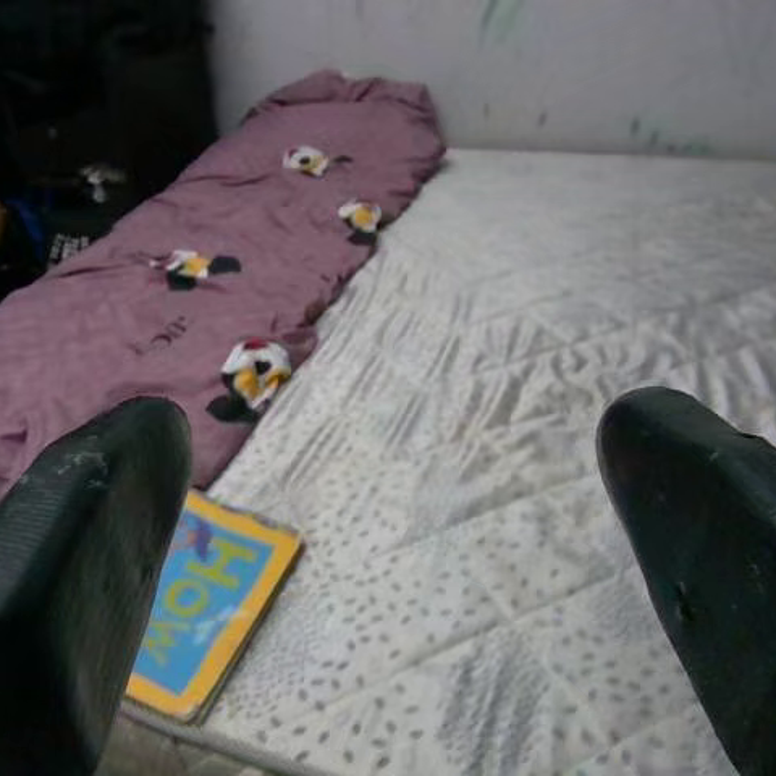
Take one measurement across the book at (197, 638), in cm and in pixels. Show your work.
Actual size ≈ 16.7 cm
Edges: (167, 715), (248, 513)
Size in the image = √((248 − 167)² + (715 − 513)²) = 218 px
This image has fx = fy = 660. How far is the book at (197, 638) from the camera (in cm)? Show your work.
Distance = focal length × actual size ÷ size in the image = 660 × 16.7 ÷ 218 = 50.6 cm
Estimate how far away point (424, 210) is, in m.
1.156
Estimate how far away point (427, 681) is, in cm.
44.3
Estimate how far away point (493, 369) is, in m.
0.744
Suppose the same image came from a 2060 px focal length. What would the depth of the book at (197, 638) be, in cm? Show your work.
Distance = focal length × actual size ÷ size in the image = 2060 × 16.7 ÷ 218 = 157.8 cm
